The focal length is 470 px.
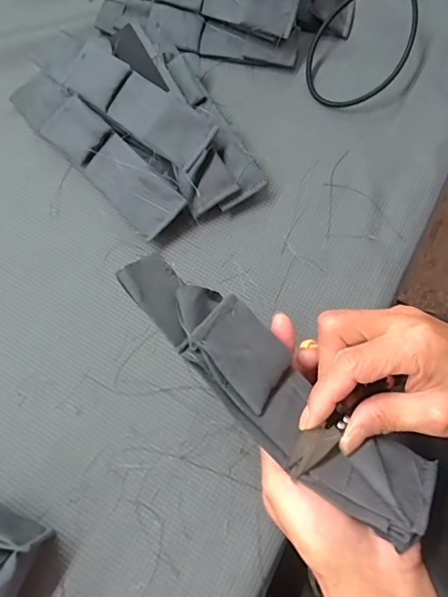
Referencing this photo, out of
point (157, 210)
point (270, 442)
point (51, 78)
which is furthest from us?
point (51, 78)

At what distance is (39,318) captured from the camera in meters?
0.39

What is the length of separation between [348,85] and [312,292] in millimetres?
240

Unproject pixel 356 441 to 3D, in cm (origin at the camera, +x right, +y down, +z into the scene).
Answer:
(6.9, 7.3, 25.3)

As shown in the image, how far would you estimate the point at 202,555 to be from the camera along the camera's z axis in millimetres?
345

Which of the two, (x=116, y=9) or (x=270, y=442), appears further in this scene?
(x=116, y=9)

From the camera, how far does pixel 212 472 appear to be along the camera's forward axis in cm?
35.6

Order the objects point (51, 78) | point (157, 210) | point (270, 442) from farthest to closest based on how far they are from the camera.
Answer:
1. point (51, 78)
2. point (157, 210)
3. point (270, 442)

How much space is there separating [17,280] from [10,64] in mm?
214

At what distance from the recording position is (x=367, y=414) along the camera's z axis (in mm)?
254

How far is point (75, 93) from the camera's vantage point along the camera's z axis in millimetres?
410

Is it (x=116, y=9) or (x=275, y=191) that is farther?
(x=116, y=9)

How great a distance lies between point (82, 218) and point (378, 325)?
0.27m

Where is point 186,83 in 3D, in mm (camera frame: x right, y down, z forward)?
(-34, -194, 409)

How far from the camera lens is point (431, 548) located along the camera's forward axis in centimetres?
26.3

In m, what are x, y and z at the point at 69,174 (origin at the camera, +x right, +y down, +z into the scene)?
(-0.135, -0.110, 0.414)

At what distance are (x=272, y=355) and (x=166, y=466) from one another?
144mm

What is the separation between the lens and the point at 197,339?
242 mm

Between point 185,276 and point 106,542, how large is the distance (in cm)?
19.2

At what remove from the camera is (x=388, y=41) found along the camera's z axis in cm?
46.4

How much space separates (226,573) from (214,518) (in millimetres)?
34

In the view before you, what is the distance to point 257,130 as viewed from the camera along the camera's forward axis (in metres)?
0.43

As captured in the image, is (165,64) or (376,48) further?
(376,48)
